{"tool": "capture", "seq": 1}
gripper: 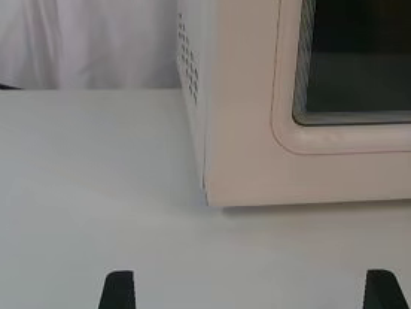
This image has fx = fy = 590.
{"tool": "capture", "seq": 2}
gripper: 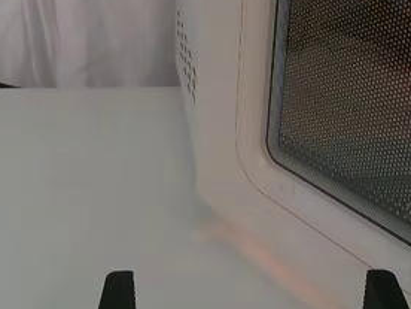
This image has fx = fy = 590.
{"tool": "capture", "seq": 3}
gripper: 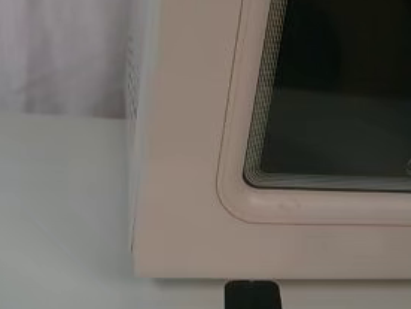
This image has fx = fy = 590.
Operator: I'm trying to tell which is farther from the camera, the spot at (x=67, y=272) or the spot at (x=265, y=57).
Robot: the spot at (x=67, y=272)
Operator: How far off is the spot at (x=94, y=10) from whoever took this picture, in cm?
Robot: roughly 57.8 centimeters
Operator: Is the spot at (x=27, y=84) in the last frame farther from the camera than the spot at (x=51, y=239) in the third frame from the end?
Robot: yes
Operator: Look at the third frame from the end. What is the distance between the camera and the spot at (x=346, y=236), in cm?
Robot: roughly 39.4 centimeters
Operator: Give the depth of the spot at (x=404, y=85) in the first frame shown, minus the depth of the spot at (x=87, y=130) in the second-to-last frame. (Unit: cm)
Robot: -14.5 centimeters
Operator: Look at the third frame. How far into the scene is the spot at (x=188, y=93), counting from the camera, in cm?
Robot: roughly 28.5 centimeters
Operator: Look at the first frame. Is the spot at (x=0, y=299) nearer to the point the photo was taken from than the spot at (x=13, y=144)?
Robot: yes
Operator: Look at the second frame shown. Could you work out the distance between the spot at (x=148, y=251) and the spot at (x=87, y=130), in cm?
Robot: roughly 18.2 centimeters
